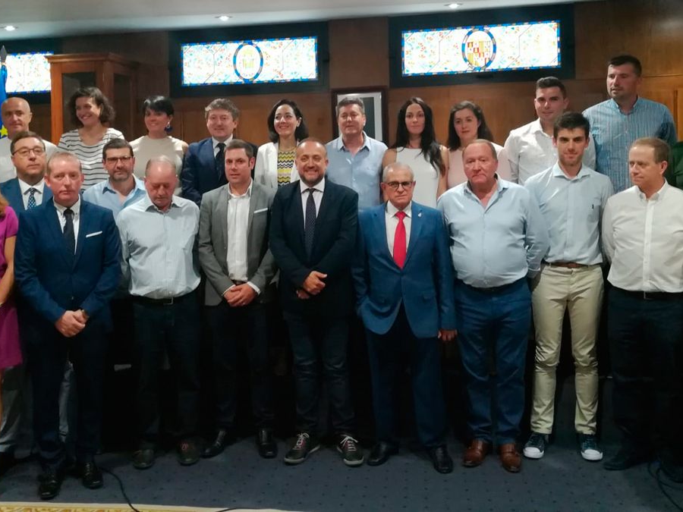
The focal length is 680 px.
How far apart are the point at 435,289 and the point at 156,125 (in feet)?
6.91

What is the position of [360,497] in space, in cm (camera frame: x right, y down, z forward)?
(8, 107, 300)

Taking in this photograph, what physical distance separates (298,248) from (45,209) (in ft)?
3.89

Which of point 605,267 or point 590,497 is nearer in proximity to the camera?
point 590,497

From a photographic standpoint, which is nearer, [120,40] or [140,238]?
[140,238]

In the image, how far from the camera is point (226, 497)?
3005 mm

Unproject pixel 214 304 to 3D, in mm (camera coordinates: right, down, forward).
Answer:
(-641, 245, 3417)

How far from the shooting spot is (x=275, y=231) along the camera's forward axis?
11.1ft

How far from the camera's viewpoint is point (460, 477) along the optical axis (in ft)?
10.5

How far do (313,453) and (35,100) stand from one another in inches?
229

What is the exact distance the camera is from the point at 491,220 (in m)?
3.27

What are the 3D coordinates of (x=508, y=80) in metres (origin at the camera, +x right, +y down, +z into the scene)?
(1.65, -1.75, 6.79)

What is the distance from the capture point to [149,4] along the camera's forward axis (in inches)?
244

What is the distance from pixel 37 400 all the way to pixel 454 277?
206 centimetres

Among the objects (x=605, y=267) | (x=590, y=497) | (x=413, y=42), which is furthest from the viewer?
(x=413, y=42)

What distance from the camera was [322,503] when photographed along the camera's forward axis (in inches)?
116

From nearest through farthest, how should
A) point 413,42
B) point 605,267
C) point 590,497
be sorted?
1. point 590,497
2. point 605,267
3. point 413,42

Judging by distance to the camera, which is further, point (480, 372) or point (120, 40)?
point (120, 40)

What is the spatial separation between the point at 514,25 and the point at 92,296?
5.22 meters

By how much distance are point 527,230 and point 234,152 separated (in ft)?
4.89

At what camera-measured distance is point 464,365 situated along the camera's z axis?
11.2 feet

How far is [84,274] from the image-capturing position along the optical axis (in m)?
3.11

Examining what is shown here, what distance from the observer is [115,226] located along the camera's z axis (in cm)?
322
